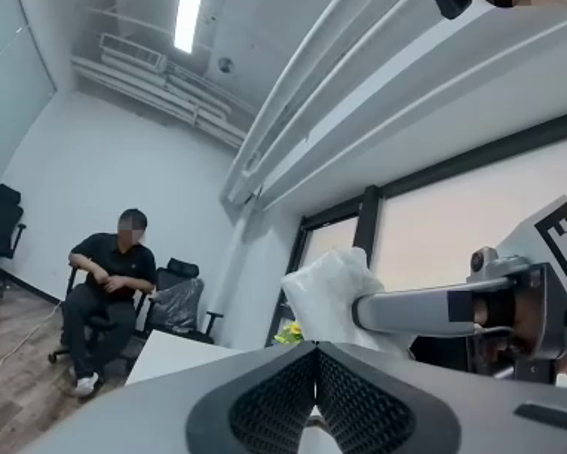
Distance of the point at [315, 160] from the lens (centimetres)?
approx. 170.6cm

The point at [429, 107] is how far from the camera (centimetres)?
approx. 75.1cm

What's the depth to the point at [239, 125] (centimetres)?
approx. 296.8cm

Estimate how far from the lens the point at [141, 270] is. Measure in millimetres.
approx. 1605mm

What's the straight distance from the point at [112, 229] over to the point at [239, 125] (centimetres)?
approx. 211.5cm

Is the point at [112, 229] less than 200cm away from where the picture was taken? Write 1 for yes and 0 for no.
0

